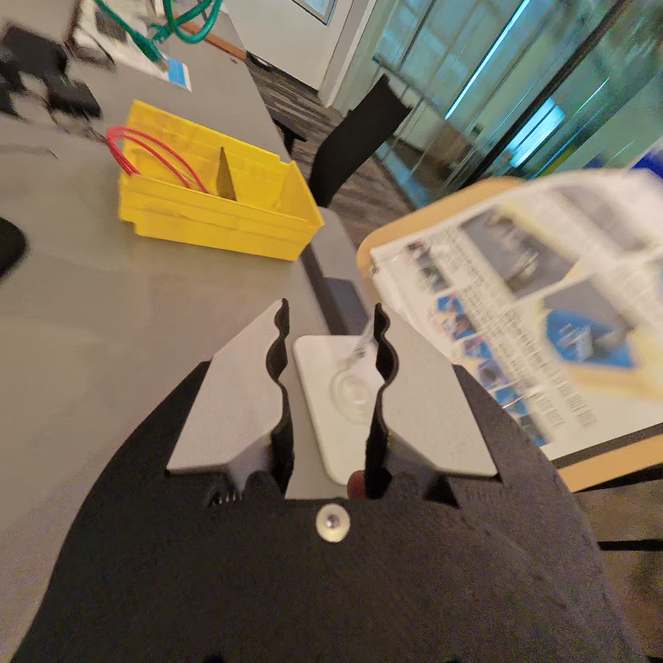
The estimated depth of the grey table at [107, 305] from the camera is 33.8 cm.
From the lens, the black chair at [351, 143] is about 111.8 cm away.
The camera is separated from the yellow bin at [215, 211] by 41.2 cm.
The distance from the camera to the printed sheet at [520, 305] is 29.5 cm.
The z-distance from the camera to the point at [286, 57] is 402.9 cm.
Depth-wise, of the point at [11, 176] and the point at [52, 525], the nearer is the point at [52, 525].
